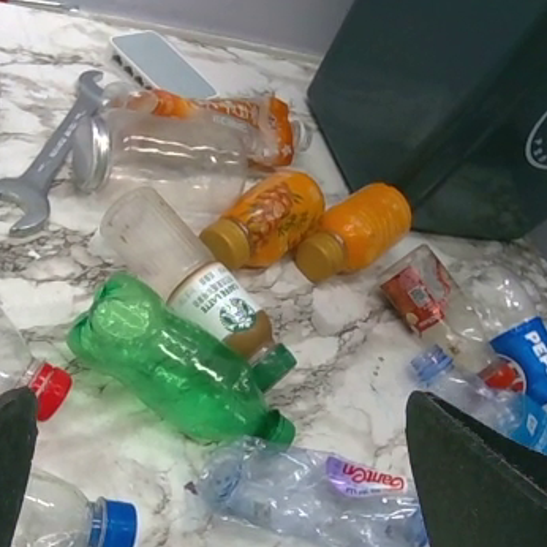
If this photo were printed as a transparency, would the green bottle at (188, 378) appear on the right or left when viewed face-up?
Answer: left
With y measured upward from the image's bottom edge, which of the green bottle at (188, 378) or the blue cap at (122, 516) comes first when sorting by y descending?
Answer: the green bottle
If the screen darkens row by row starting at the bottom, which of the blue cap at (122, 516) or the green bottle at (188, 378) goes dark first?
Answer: the blue cap
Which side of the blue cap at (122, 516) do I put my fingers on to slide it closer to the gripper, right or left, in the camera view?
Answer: left
